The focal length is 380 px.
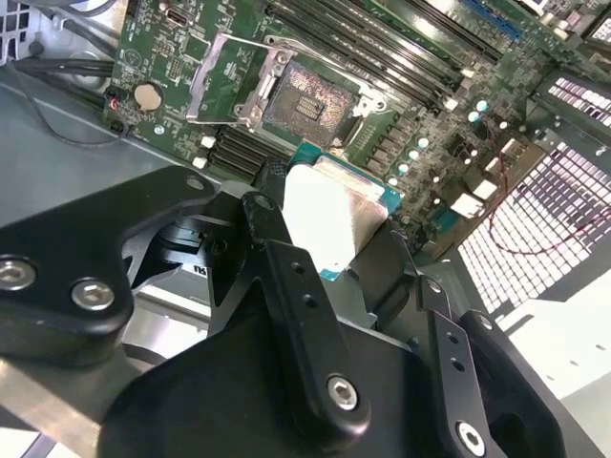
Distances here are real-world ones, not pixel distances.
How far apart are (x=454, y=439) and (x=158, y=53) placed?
29.7cm

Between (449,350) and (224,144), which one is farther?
(224,144)

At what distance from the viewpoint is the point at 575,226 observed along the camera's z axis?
22.9 cm

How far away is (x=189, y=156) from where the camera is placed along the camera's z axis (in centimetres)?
32.1

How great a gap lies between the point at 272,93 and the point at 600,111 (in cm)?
21.3

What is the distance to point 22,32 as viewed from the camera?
0.267m

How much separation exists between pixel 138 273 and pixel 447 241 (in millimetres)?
295

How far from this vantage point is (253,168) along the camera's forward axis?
1.069ft

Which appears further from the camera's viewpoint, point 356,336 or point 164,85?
point 164,85

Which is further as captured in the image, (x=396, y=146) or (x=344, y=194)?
(x=396, y=146)

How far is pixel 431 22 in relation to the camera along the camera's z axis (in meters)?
0.254

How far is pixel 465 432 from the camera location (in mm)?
66

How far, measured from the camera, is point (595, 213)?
221 mm

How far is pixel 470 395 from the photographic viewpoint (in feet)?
0.249

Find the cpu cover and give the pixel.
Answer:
(203, 72)

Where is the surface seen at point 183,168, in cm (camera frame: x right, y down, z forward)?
(-3.3, -1.6, 10.5)

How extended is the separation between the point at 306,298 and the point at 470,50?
260mm

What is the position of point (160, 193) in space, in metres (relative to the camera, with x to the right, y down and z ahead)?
(-0.035, -0.008, 0.092)
